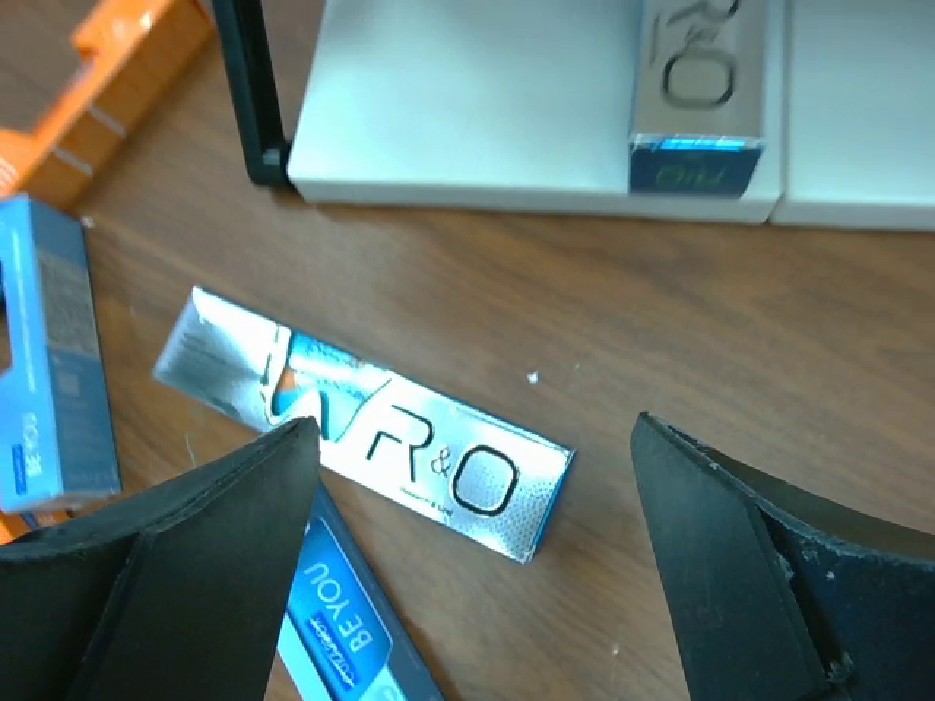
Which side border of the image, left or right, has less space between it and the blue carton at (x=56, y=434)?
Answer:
left
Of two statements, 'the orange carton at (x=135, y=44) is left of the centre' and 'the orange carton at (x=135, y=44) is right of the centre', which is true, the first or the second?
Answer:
the first
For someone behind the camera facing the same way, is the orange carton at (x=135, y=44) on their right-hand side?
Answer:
no
